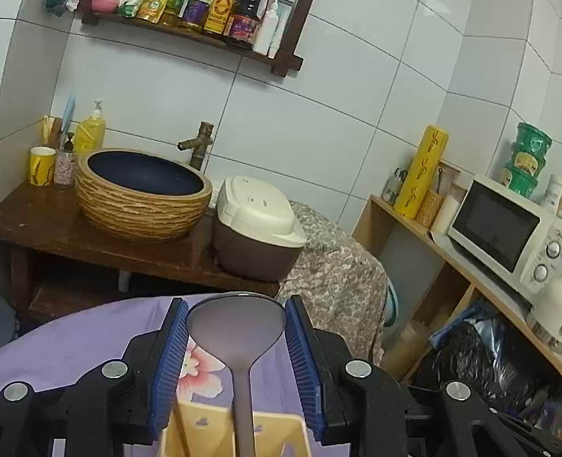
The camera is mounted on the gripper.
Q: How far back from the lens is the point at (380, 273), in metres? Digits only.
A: 0.989
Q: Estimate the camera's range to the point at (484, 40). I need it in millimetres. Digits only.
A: 1082
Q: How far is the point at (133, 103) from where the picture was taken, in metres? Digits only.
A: 0.980
